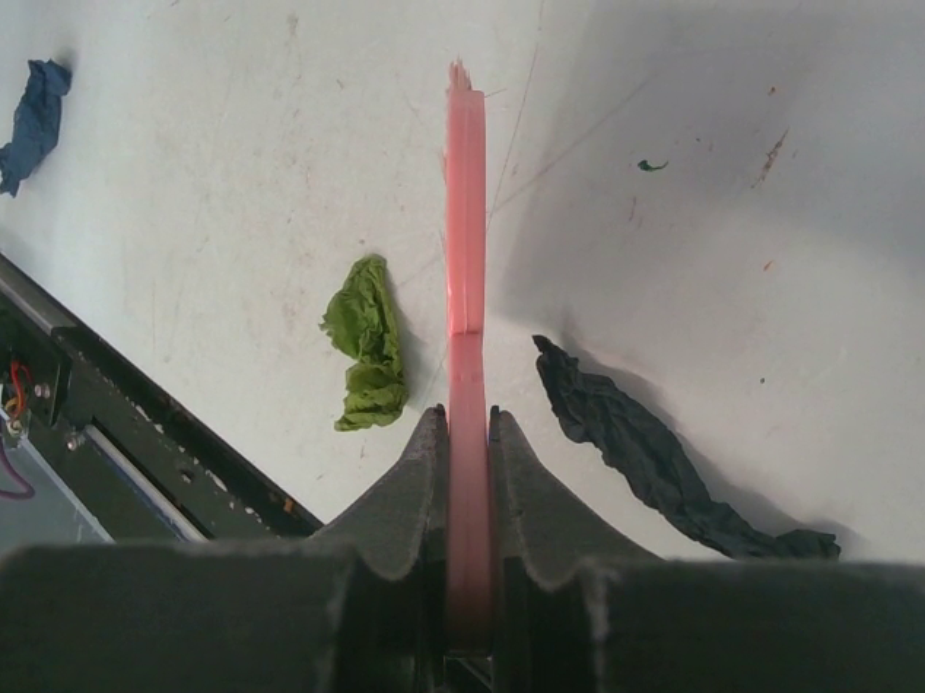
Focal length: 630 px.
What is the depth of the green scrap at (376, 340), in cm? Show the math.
Actual size ≈ 3.6 cm
Endpoints: (334, 346), (399, 338)
Apparent size = √((399 - 334)² + (346 - 338)²) = 65 px
Distance = focal length · actual size / apparent size = 630 · 3.6 / 65 = 34.9 cm
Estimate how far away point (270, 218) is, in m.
0.389
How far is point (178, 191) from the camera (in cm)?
43.7
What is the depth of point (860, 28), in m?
0.220
